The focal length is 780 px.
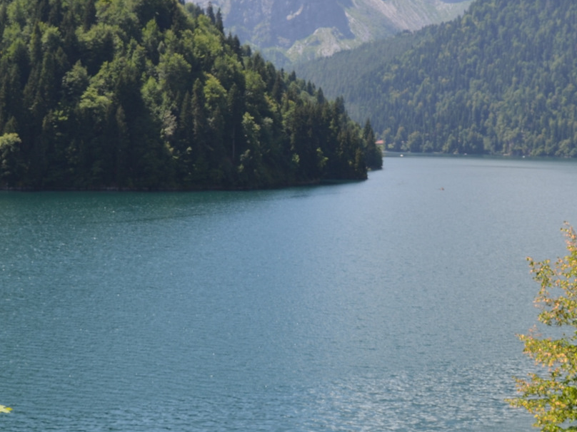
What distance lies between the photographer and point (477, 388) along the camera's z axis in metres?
49.1

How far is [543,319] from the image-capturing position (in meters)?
23.2

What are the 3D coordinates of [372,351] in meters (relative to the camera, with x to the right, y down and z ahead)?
(6.16, 9.63, 56.91)

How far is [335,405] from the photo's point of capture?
4667 centimetres

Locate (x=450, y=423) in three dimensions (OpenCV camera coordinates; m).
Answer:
(9.07, 11.43, 43.71)

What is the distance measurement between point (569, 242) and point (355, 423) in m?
22.9

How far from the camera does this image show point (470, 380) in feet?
166

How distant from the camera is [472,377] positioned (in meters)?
51.1

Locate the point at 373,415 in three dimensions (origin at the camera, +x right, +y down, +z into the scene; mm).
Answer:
(4894, 11221, 45001)

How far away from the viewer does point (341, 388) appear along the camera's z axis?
162 ft

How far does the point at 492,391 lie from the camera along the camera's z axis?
160 ft

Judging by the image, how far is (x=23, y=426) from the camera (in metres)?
42.5

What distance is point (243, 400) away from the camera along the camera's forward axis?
155ft
